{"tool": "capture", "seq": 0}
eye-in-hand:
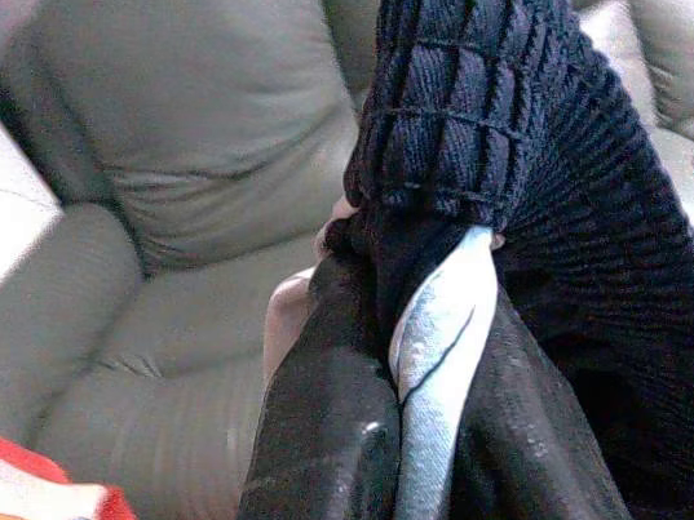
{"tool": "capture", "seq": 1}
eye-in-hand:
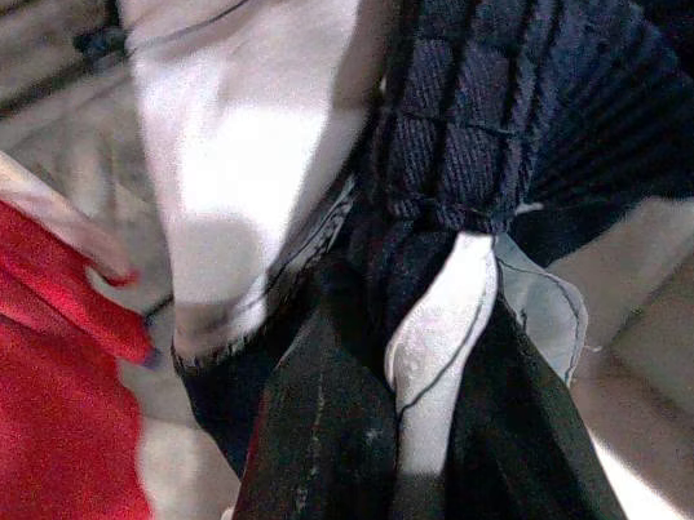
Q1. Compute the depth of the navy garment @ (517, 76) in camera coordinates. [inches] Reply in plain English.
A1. In camera coordinates, the navy garment @ (517, 76) has a depth of 2.4 inches.

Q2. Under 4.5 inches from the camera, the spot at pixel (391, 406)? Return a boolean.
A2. True

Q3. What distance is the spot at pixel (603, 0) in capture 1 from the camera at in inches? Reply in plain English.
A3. The distance between the lens and the spot at pixel (603, 0) in capture 1 is 2.5 inches.

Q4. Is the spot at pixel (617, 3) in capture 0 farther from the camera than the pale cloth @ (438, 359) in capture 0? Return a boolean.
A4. True

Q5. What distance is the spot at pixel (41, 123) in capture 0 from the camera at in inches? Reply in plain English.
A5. From the look of it, the spot at pixel (41, 123) in capture 0 is 40.1 inches from the camera.

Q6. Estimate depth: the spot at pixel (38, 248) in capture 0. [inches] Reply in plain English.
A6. The distance between the lens and the spot at pixel (38, 248) in capture 0 is 36.6 inches.

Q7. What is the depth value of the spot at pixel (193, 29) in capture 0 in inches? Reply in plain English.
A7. The spot at pixel (193, 29) in capture 0 lies at roughly 34.7 inches from the camera.

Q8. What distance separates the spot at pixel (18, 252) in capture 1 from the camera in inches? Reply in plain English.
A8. The spot at pixel (18, 252) in capture 1 has a depth from the camera of 15.8 inches.

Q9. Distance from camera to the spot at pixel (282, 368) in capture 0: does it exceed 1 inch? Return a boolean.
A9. True

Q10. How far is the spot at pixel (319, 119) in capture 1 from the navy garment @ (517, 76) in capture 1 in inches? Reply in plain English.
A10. The real-world distance between the spot at pixel (319, 119) in capture 1 and the navy garment @ (517, 76) in capture 1 is approximately 1.2 inches.

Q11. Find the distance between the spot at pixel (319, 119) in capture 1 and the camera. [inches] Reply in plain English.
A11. In camera coordinates, the spot at pixel (319, 119) in capture 1 has a depth of 3.1 inches.

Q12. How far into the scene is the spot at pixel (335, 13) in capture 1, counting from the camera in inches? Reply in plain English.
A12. The camera sees the spot at pixel (335, 13) in capture 1 at a depth of 2.9 inches.

